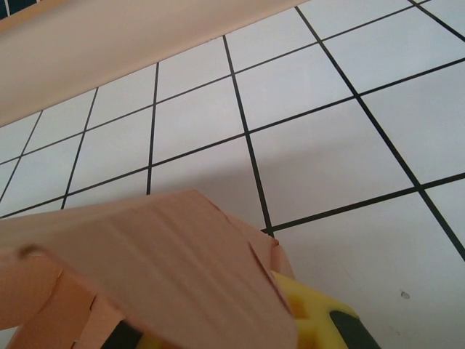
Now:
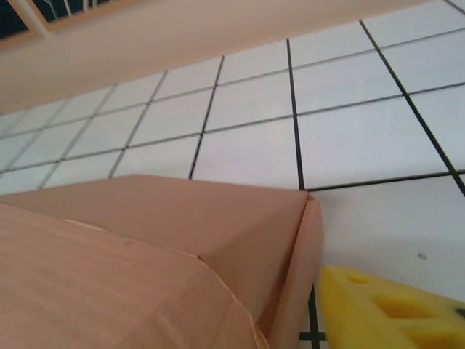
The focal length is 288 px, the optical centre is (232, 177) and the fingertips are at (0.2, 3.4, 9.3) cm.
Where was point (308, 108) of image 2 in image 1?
[258, 124]
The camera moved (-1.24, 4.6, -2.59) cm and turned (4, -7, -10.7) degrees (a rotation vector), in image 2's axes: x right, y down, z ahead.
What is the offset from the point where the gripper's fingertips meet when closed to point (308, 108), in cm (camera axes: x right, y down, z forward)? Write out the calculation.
Same point in image 1: (258, 124)
Lens distortion: small
Without the rotation = (258, 124) rotated by (-4, 7, 10.7) degrees = (301, 153)
Parallax in y = 153 − 108 = 45 px
Pixels from centre = 153 − 177 = -24 px
Depth = (focal length × move down − pixels from centre × move ahead) / parallax = (288 × 4.6 − (-24) × (-2.59)) / 45 = (1324.8 − 62.16) / 45 = 1262.64 / 45 = 28.1 cm
Right of the camera = (x − centre x) × depth / focal length = (308 − 232) × 28.1 / 288 = 7.4 cm
Down from the camera = (y − centre y) × depth / focal length = (108 − 177) × 28.1 / 288 = -6.7 cm
From the fingertips = (right, down, depth) − fingertips = (7.4, -6.7, 28.1) − (0.2, 3.4, 9.3) = (7.2, -10.1, 18.8) cm
Is that point where the fingertips would close? no
